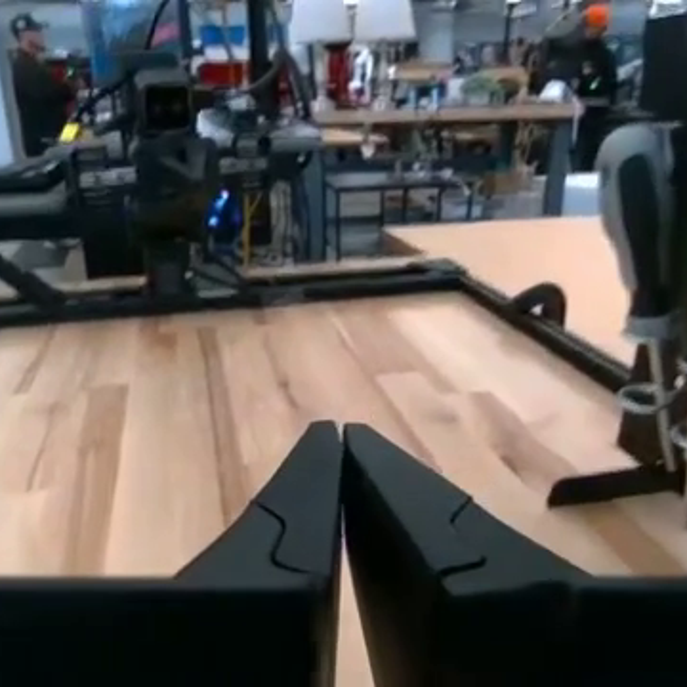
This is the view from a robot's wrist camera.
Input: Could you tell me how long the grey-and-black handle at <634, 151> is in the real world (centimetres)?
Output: 10.3cm
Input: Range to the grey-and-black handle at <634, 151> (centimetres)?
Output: 27.2cm
